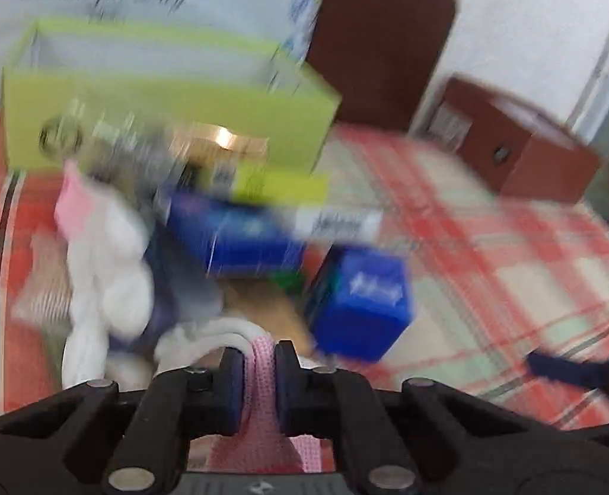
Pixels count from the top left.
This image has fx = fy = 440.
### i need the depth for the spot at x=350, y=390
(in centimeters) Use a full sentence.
The camera sees the spot at x=350, y=390 at a depth of 9.6 centimeters.

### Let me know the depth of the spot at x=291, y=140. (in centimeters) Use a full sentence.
In camera coordinates, the spot at x=291, y=140 has a depth of 37.5 centimeters.

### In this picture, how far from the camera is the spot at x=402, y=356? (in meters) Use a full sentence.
In this image, the depth of the spot at x=402, y=356 is roughly 0.301 meters.

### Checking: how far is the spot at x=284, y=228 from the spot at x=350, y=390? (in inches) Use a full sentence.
distance from the spot at x=284, y=228 to the spot at x=350, y=390 is roughly 6.3 inches

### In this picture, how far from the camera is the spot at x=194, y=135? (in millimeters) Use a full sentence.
The spot at x=194, y=135 lies at roughly 311 millimeters from the camera.

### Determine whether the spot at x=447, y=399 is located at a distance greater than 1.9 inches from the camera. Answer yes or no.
Yes

